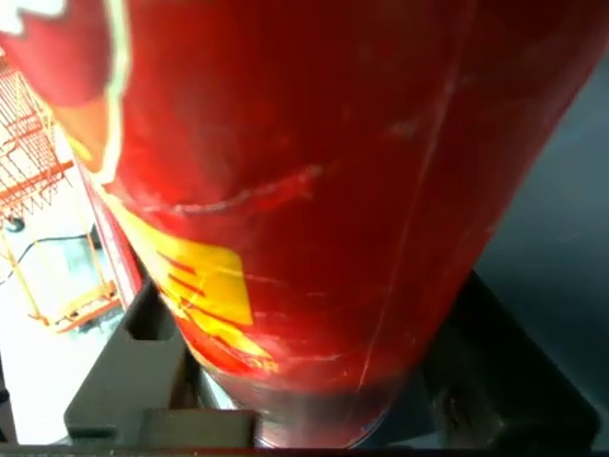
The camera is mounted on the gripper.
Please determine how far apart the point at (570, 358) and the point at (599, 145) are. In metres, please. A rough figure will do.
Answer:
~0.13m
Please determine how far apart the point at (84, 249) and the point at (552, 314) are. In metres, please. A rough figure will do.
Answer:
~1.35m
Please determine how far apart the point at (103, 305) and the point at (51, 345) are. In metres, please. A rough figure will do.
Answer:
~0.17m
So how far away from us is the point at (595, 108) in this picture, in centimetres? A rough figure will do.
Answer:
~26cm
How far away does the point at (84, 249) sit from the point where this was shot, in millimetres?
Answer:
~1276mm
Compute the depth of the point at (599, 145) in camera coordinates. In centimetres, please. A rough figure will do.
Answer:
~24cm
